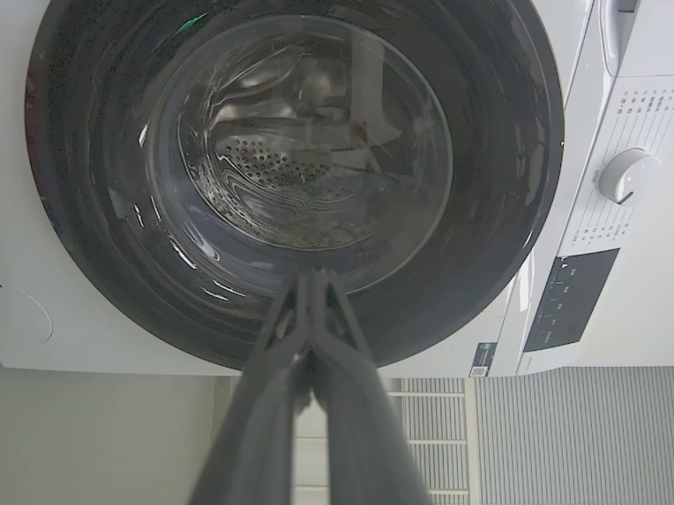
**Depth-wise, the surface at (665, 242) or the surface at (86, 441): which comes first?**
surface at (665, 242)

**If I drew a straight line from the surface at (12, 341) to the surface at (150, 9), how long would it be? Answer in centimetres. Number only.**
50.7

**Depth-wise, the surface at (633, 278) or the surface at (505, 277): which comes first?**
surface at (505, 277)

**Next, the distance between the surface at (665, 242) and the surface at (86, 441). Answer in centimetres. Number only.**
106.7

